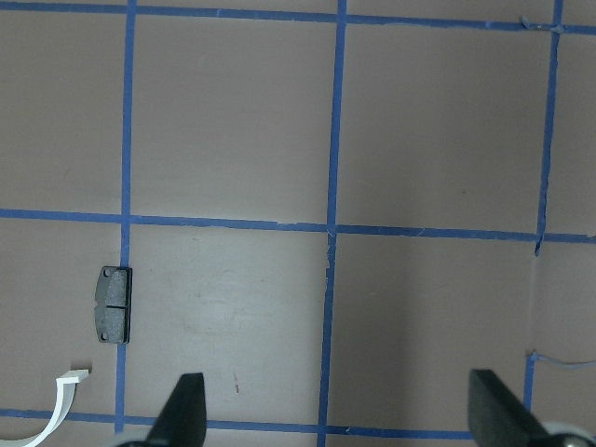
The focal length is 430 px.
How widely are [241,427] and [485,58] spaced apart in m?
0.516

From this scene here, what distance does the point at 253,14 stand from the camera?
49.2cm

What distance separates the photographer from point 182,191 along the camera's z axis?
0.502 meters

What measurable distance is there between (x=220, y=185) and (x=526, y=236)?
0.361 meters

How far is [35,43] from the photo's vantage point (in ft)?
1.624

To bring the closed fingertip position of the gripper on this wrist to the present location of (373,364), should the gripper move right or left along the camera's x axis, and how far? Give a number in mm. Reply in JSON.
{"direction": "right", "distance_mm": 74}

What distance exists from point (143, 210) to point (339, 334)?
0.271m

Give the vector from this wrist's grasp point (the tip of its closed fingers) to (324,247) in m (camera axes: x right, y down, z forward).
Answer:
(0.016, -0.032, 0.344)

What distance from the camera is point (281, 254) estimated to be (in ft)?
1.656

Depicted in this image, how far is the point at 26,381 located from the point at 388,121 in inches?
20.70

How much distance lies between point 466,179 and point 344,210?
14.6cm

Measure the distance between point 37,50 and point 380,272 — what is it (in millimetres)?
472

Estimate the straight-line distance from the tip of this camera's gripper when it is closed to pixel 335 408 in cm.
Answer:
38.7

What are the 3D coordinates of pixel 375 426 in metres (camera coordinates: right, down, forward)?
(0.089, 0.240, 0.513)

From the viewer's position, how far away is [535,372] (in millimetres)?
509

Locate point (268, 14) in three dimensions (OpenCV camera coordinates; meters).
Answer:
(-0.036, -0.240, 0.492)

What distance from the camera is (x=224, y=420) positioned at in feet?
1.684

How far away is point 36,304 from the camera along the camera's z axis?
50.8 cm

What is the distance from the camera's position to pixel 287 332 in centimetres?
50.8

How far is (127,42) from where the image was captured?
495 mm

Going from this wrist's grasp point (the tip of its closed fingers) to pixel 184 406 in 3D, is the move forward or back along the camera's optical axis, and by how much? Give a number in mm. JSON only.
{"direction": "back", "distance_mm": 37}

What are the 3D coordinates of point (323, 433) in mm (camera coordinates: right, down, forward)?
(27, 247, 513)
